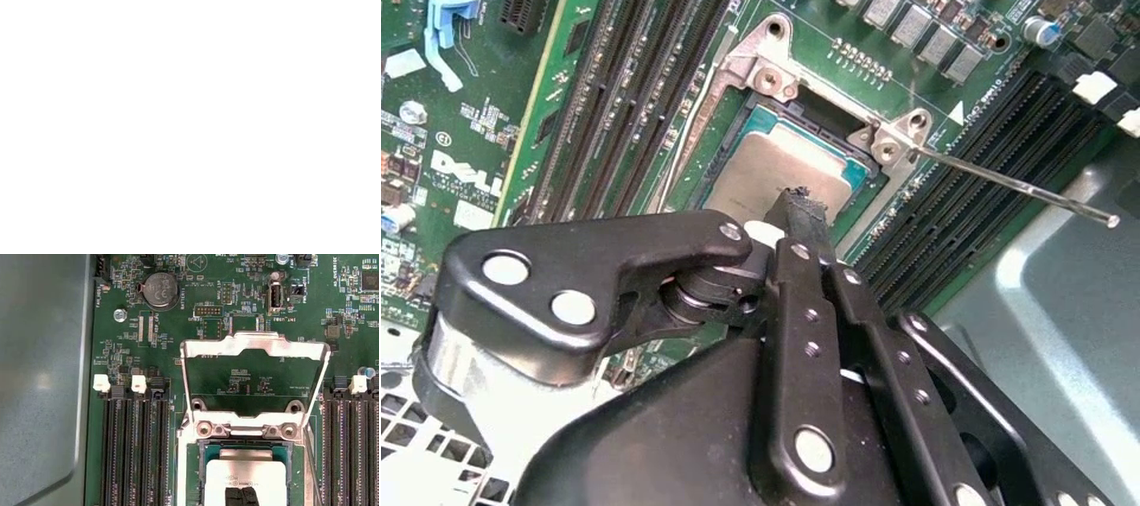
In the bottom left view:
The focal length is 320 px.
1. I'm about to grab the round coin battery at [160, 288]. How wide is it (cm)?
about 2.2 cm
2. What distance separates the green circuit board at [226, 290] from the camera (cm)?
about 18.6 cm
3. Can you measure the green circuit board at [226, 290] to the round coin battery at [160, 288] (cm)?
about 3.8 cm
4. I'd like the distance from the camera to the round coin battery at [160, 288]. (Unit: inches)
about 7.1 in
